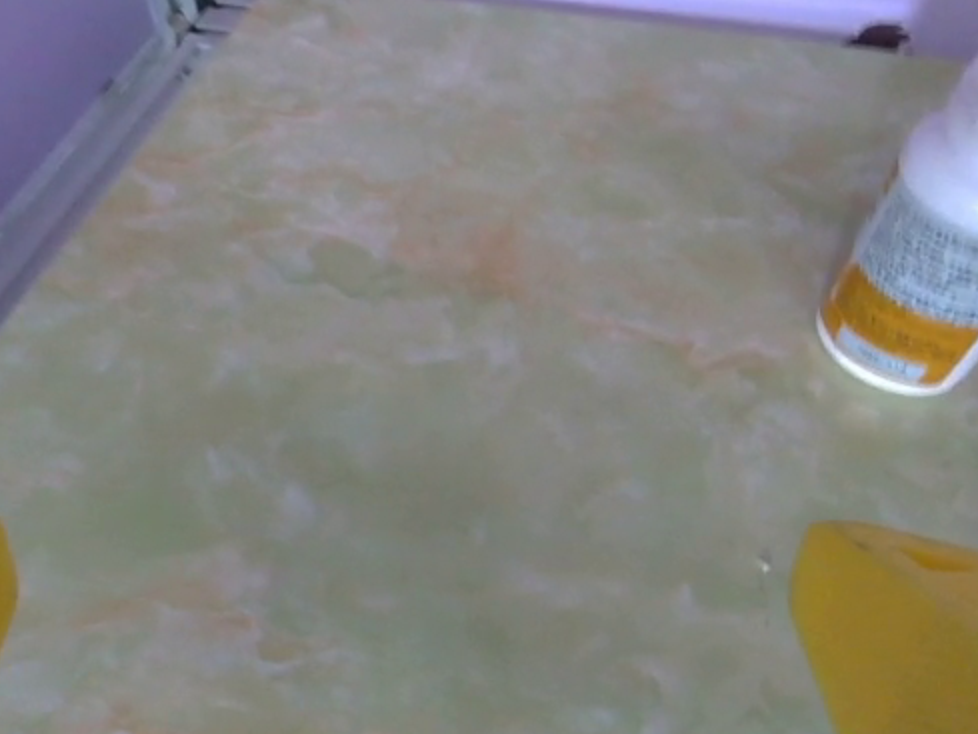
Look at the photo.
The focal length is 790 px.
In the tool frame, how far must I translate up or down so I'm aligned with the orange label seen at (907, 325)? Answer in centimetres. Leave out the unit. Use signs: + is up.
-6
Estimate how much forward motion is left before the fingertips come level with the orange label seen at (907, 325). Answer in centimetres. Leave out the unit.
14
